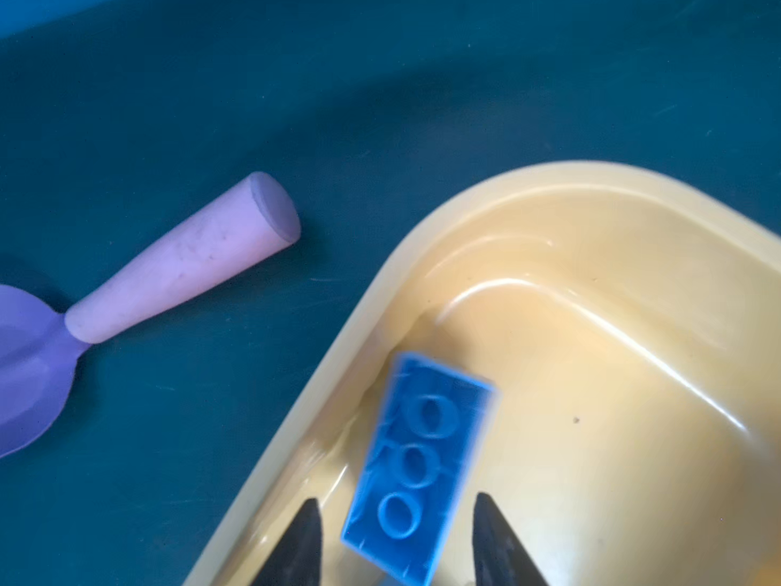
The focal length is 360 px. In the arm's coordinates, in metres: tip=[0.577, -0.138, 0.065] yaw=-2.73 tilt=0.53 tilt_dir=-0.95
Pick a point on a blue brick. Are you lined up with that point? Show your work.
Blue brick: at (416, 464)
Spot straight below the gripper: (399, 481)
Error right in the picture: about 0.006 m
Error up in the picture: about 0.005 m
Picture right, in the arm's axes = (cos(yaw), sin(yaw)) = (cos(-2.73), sin(-2.73)) = (-0.916, -0.400)
Picture up, in the arm's axes = (-sin(yaw), cos(yaw)) = (0.400, -0.916)
Move = error right * picture right + error up * picture up = 0.006 * (-0.916, -0.400) + 0.005 * (0.400, -0.916) = (-0.003, -0.007) m
New position = tip + move = (0.577, -0.138) + (-0.003, -0.007) = (0.574, -0.145) m
Distance to move = sqrt((-0.003)^2 + (-0.007)^2) = 0.008 m
Lined up (within 0.02 m)? 0.008 < 0.02, so yes
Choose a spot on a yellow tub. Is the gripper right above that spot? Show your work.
Yellow tub: at (610, 203)
Spot straight below the gripper: (399, 481)
Error right in the picture: about 0.054 m
Error up in the picture: about 0.073 m
Picture right, in the arm's axes = (cos(yaw), sin(yaw)) = (cos(-2.73), sin(-2.73)) = (-0.916, -0.400)
Picture up, in the arm's axes = (-sin(yaw), cos(yaw)) = (0.400, -0.916)
Move = error right * picture right + error up * picture up = 0.054 * (-0.916, -0.400) + 0.073 * (0.400, -0.916) = (-0.020, -0.088) m
New position = tip + move = (0.577, -0.138) + (-0.020, -0.088) = (0.557, -0.226) m
Distance to move = sqrt((-0.020)^2 + (-0.088)^2) = 0.090 m
Lined up (within 0.02 m)? 0.090 >= 0.02, so no
